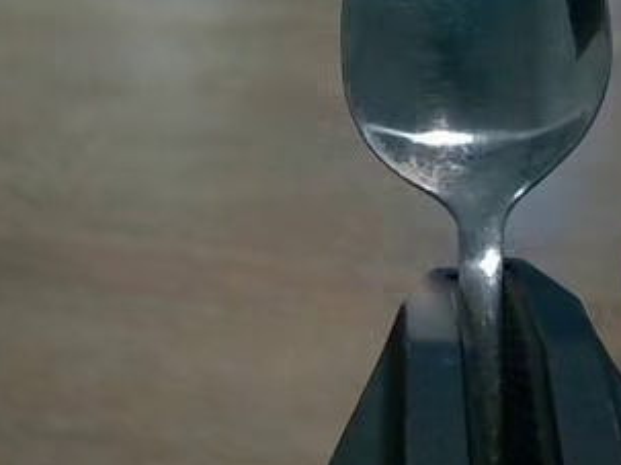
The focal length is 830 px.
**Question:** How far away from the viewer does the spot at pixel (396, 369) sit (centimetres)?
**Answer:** 8.2 centimetres

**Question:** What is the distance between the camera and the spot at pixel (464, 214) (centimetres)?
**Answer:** 11.6 centimetres

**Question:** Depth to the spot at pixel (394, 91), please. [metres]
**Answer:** 0.124 metres

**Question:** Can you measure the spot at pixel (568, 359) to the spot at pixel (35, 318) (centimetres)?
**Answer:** 18.2 centimetres

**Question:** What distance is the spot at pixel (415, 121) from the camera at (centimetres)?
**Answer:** 12.2 centimetres

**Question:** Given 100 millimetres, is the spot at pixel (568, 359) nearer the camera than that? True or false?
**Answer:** True

